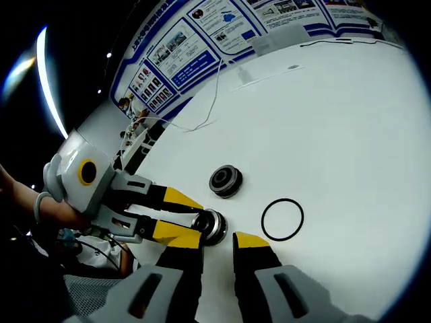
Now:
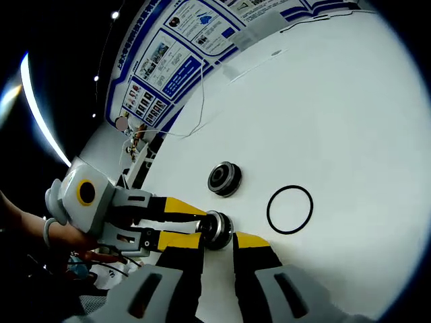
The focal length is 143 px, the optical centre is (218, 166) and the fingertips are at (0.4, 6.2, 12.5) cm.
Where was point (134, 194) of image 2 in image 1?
[134, 179]
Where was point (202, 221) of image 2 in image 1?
[199, 217]
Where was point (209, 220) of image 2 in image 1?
[206, 217]
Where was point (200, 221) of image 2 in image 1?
[197, 215]
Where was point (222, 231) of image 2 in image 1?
[218, 229]
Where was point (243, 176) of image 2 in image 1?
[244, 181]
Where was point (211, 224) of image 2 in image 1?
[208, 221]
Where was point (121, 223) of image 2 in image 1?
[117, 206]
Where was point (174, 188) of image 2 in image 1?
[172, 180]
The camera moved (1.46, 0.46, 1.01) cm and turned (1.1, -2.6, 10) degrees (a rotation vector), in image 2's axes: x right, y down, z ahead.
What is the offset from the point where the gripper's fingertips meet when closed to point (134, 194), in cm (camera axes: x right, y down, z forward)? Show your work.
In image 1: (134, 179)
Lens distortion: too large to triangulate
Depth by eye: about 15.5 cm
Right of the camera: about -10.5 cm
Down from the camera: about 3.5 cm
From the fingertips = (right, down, depth) - fingertips = (-10.5, 3.5, 15.5) - (0.4, 6.2, 12.5) = (-10.9, -2.7, 3.0) cm
If I closed now, would that point be between the fingertips? no
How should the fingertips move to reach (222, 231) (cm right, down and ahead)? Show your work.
In image 1: (218, 229)
Lens distortion: small
Corrected for the turn = (218, 229) rotated by (-1.1, 2.6, -10) degrees = (236, 231)
Parallax in x = 236 - 222 = 14 px
Pixels from centre = 236 - 218 = 18 px
Depth = (focal length * move right - pixels from centre * move ahead) / parallax = (143 * 1.46 - 18 * 1.01) / 14 = (208.78 - 18.18) / 14 = 190.6 / 14 = 13.6 cm
Right of the camera: about 0.5 cm
Down from the camera: about 6.6 cm
From the fingertips = (right, down, depth) - fingertips = (0.5, 6.6, 13.6) - (0.4, 6.2, 12.5) = (0.1, 0.4, 1.1) cm
If I closed now, would that point be between the fingertips? maybe
